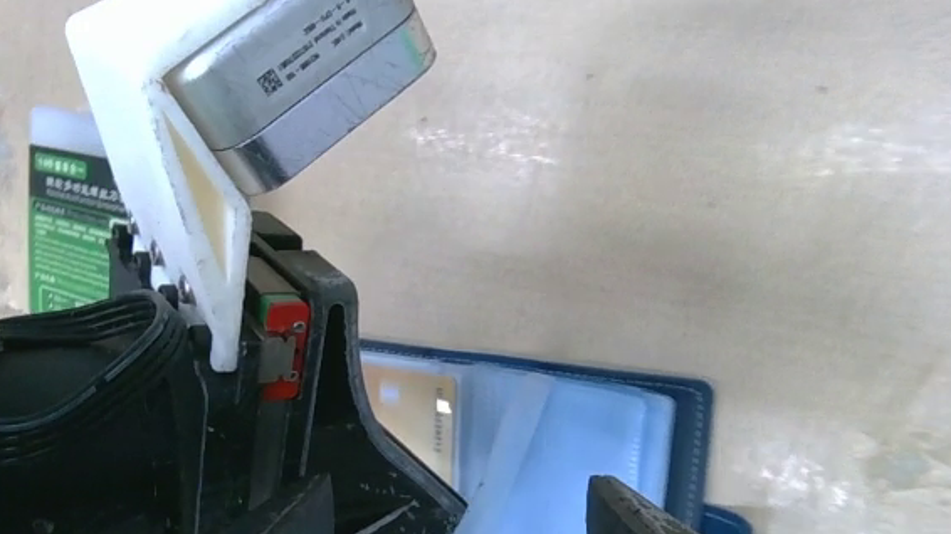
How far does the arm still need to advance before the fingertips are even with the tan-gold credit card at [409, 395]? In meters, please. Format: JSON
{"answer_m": 0.099}
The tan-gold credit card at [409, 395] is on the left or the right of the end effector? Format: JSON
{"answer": "left"}
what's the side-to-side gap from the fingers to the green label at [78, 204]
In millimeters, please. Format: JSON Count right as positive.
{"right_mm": -151}
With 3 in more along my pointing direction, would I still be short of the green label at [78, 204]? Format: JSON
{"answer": true}
